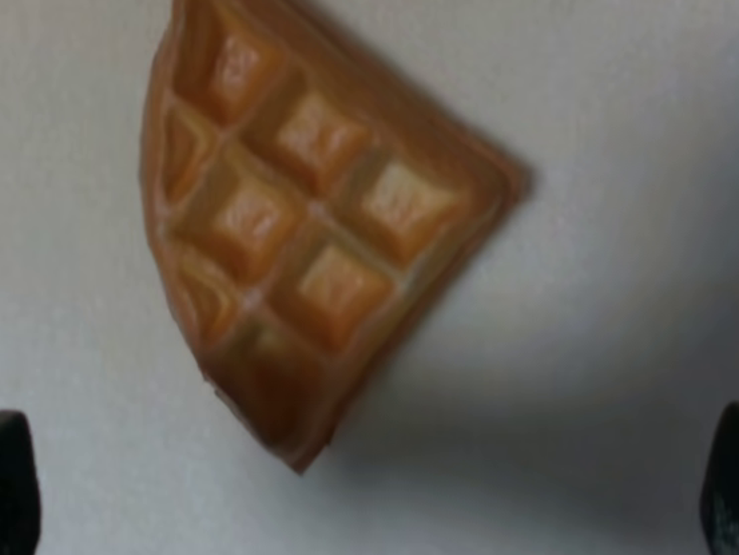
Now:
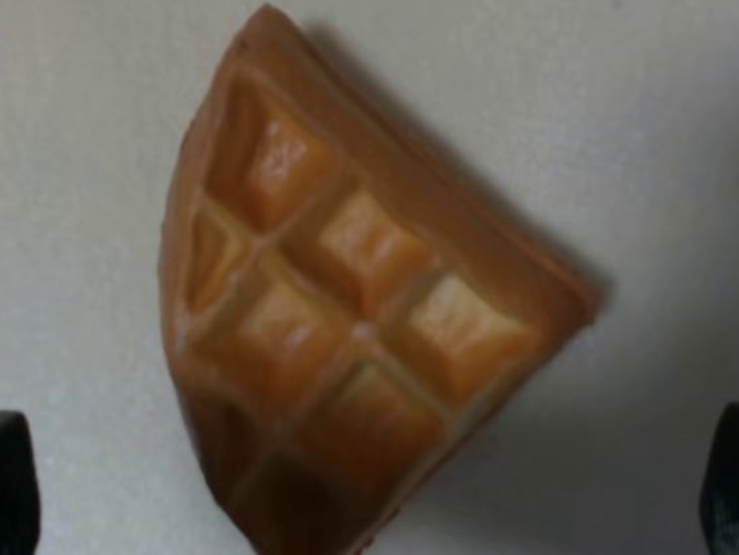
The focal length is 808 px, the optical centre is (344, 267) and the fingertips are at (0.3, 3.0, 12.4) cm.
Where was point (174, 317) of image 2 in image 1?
[154, 205]
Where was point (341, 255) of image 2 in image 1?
[298, 153]
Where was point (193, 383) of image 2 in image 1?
[173, 260]
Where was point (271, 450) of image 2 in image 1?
[246, 313]
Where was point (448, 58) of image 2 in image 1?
out of view
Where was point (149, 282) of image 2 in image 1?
[133, 189]
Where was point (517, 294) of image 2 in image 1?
[448, 165]
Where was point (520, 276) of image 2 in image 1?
[450, 154]
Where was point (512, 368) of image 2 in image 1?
[449, 230]
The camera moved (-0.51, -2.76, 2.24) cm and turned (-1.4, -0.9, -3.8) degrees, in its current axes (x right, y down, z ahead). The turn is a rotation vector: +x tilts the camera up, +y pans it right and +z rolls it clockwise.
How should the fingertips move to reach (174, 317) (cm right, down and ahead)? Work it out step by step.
Match in image 1: (154, 205)
Lens distortion: small
Without the rotation = (154, 205) rotated by (1.4, 0.9, 3.8) degrees = (172, 173)
Parallax in y = 173 - 317 = -144 px
Pixels from centre = 173 - 267 = -94 px
Depth = (focal length * move down - pixels from centre * move ahead) / parallax = (808 * (-2.76) - (-94) * 2.24) / (-144) = (-2230.08 - (-210.56)) / (-144) = -2019.52 / (-144) = 14.0 cm
Right of the camera = (x - centre x) * depth / focal length = (174 - 344) * 14.0 / 808 = -2.9 cm
Down from the camera = (y - centre y) * depth / focal length = (317 - 267) * 14.0 / 808 = 0.9 cm
From the fingertips = (right, down, depth) - fingertips = (-2.9, 0.9, 14.0) - (0.3, 3.0, 12.4) = (-3.2, -2.1, 1.6) cm
Between the fingers? no
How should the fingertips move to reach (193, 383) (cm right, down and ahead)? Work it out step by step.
Match in image 1: (173, 260)
Lens distortion: small
Without the rotation = (173, 260) rotated by (1.4, 0.9, 3.8) degrees = (188, 229)
Parallax in y = 229 - 383 = -154 px
Pixels from centre = 229 - 267 = -38 px
Depth = (focal length * move down - pixels from centre * move ahead) / parallax = (808 * (-2.76) - (-38) * 2.24) / (-154) = (-2230.08 - (-85.12)) / (-154) = -2144.96 / (-154) = 13.9 cm
Right of the camera = (x - centre x) * depth / focal length = (193 - 344) * 13.9 / 808 = -2.6 cm
Down from the camera = (y - centre y) * depth / focal length = (383 - 267) * 13.9 / 808 = 2.0 cm
From the fingertips = (right, down, depth) - fingertips = (-2.6, 2.0, 13.9) - (0.3, 3.0, 12.4) = (-2.9, -1.0, 1.5) cm
Between the fingers? no
